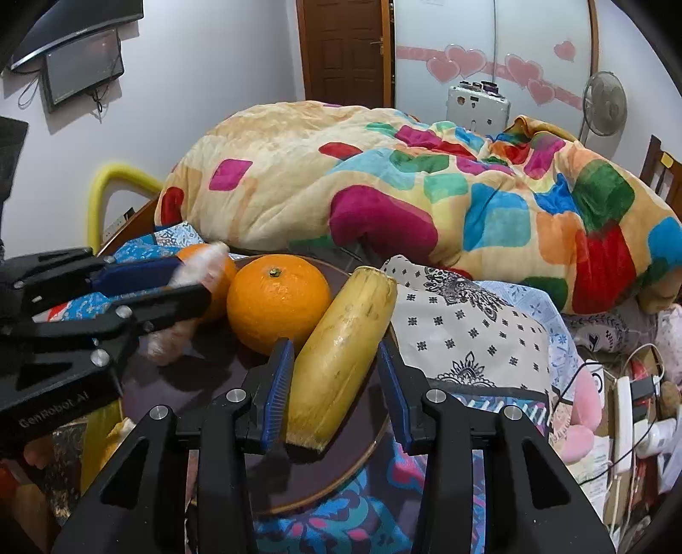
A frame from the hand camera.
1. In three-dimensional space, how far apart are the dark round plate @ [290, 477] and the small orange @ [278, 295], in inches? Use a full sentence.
The distance separating the dark round plate @ [290, 477] and the small orange @ [278, 295] is roughly 3.9 in.
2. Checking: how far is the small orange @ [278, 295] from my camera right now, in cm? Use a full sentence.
In camera coordinates, the small orange @ [278, 295] has a depth of 14.2 cm.
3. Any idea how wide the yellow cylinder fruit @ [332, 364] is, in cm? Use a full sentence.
The yellow cylinder fruit @ [332, 364] measures 3.5 cm across.
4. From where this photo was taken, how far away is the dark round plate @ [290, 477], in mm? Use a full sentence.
Relative to the camera, the dark round plate @ [290, 477] sits at a depth of 107 mm.
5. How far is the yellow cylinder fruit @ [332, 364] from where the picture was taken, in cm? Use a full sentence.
The yellow cylinder fruit @ [332, 364] appears at a camera distance of 11.9 cm.
